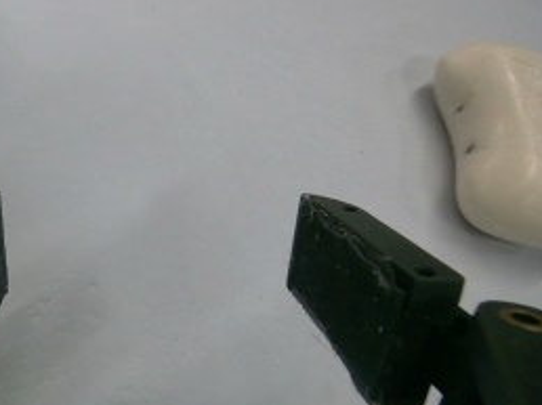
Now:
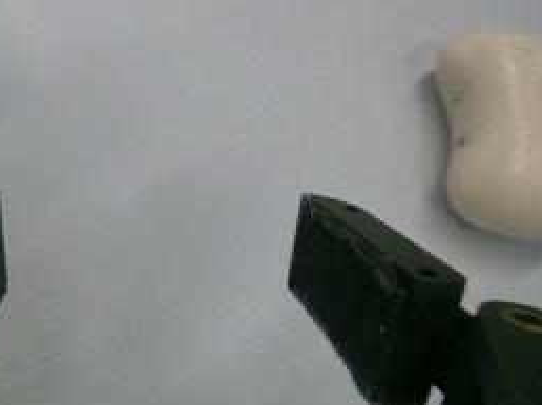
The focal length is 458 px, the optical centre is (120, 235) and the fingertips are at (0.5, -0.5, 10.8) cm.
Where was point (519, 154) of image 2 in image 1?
[535, 159]
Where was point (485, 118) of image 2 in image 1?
[493, 126]
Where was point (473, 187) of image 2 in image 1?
[488, 193]
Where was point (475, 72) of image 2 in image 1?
[478, 82]
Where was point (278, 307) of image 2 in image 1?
[284, 314]
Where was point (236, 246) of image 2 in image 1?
[248, 249]
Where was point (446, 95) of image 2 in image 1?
[445, 106]
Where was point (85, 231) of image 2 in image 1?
[89, 230]
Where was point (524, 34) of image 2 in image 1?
[519, 49]
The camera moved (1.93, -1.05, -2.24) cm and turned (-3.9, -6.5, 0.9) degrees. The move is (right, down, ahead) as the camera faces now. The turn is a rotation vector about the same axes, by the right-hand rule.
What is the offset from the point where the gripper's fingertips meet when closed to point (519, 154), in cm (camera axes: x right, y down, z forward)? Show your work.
Same point in image 1: (535, 159)
Lens distortion: small
With the camera's turn undone = (535, 159) rotated by (3.9, 6.5, -0.9) degrees = (647, 107)
Parallax in x = 647 - 519 = 128 px
Pixels from centre = 647 - 120 = 527 px
Depth = (focal length * move right - pixels from centre * move ahead) / parallax = (458 * 1.93 - 527 * (-2.24)) / 128 = (883.94 - (-1180.48)) / 128 = 2064.42 / 128 = 16.1 cm
Right of the camera ≈ 14.2 cm
Down from the camera ≈ -2.9 cm
From the fingertips = (right, down, depth) - fingertips = (14.2, -2.9, 16.1) - (0.5, -0.5, 10.8) = (13.7, -2.4, 5.3) cm
Between the fingers? no
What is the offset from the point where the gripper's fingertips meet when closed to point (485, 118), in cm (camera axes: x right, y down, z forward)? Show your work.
Same point in image 1: (493, 126)
Lens distortion: small
With the camera's turn undone = (493, 126) rotated by (3.9, 6.5, -0.9) degrees = (596, 71)
Parallax in x = 596 - 485 = 111 px
Pixels from centre = 596 - 120 = 476 px
Depth = (focal length * move right - pixels from centre * move ahead) / parallax = (458 * 1.93 - 476 * (-2.24)) / 111 = (883.94 - (-1066.24)) / 111 = 1950.18 / 111 = 17.6 cm
Right of the camera ≈ 14.2 cm
Down from the camera ≈ -4.6 cm
From the fingertips = (right, down, depth) - fingertips = (14.2, -4.6, 17.6) - (0.5, -0.5, 10.8) = (13.7, -4.1, 6.8) cm
Between the fingers? no
